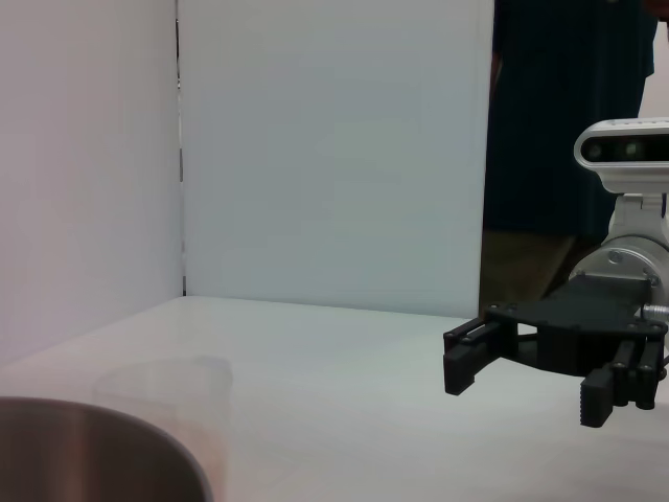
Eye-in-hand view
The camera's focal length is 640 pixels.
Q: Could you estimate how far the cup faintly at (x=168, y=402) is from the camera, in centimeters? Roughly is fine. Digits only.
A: 51
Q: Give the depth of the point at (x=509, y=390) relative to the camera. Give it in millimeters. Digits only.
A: 536
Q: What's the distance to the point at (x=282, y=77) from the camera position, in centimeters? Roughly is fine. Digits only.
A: 80
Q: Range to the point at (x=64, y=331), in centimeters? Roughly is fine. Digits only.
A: 66
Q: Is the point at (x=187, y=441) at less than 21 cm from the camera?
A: no
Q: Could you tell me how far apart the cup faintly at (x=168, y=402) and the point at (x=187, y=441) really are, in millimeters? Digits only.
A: 77
